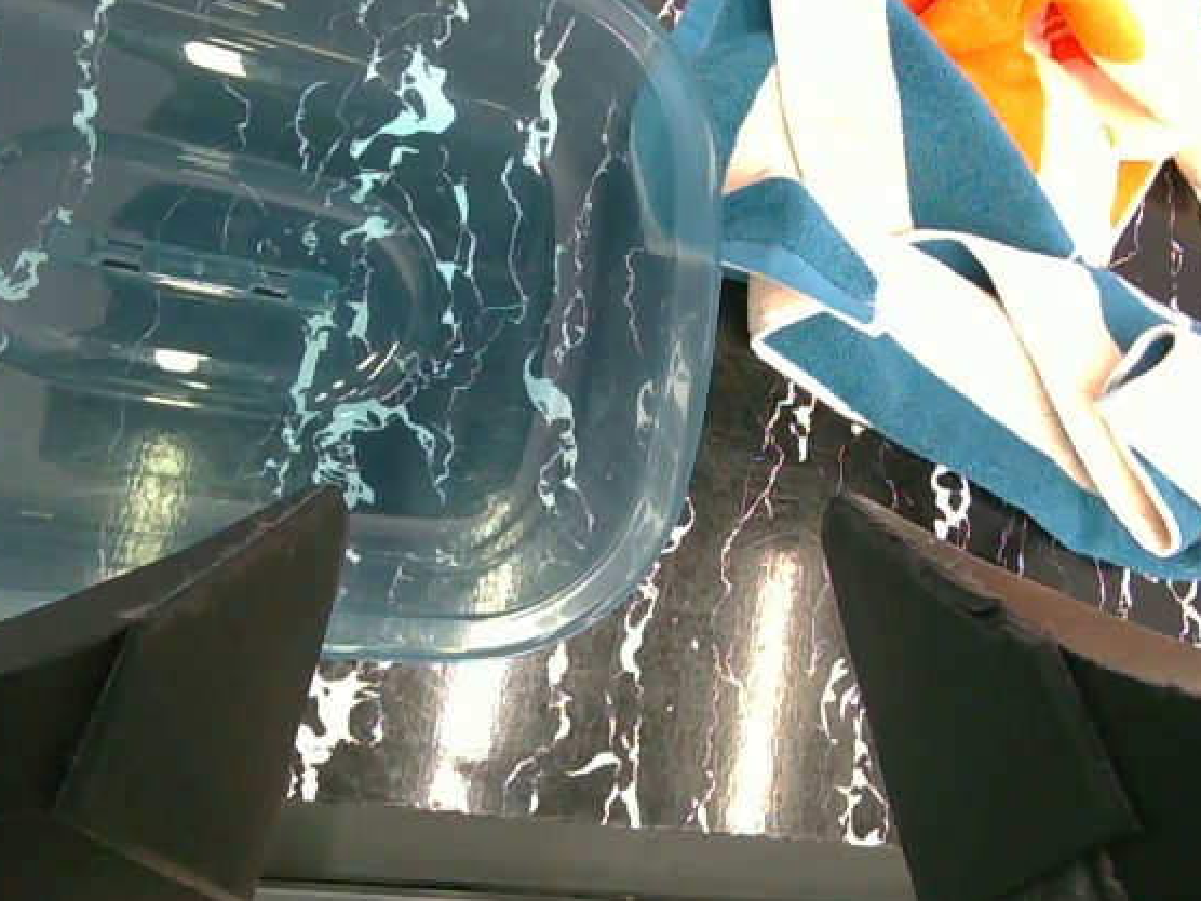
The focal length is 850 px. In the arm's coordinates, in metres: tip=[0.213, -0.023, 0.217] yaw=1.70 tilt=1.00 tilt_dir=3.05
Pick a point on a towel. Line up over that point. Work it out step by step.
Towel: pixel (929, 294)
Going straight down, the gripper lands at: (426, 494)
Gap right in the picture ≈ 0.232 m
Gap up in the picture ≈ 0.097 m
Picture right, in the arm's axes = (cos(yaw), sin(yaw)) = (cos(1.70), sin(1.70)) = (-0.129, 0.992)
Picture up, in the arm's axes = (-sin(yaw), cos(yaw)) = (-0.992, -0.129)
Move = gap right * picture right + gap up * picture up = 0.232 * (-0.129, 0.992) + 0.097 * (-0.992, -0.129) = (-0.126, 0.218) m
Target = tip + move = (0.213, -0.023) + (-0.126, 0.218) = (0.087, 0.195) m
Distance to move = sqrt((-0.126)^2 + 0.218^2) = 0.252 m
Already lined up (within 0.02 m)? 0.252 >= 0.02, so no
